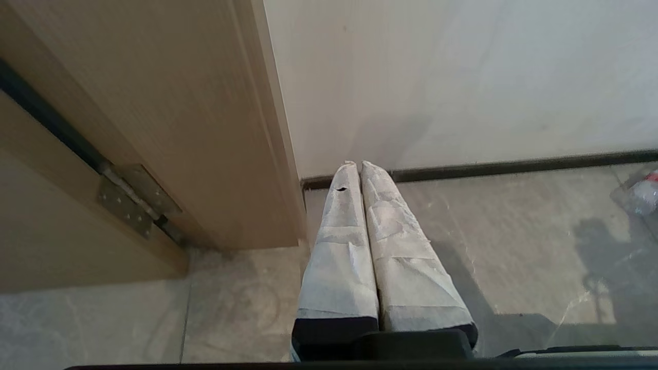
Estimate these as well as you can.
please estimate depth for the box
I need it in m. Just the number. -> no box in this image
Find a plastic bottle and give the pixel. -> (642, 192)
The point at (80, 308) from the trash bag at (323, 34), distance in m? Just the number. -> no trash bag in this image
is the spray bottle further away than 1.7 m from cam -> can't see any spray bottle
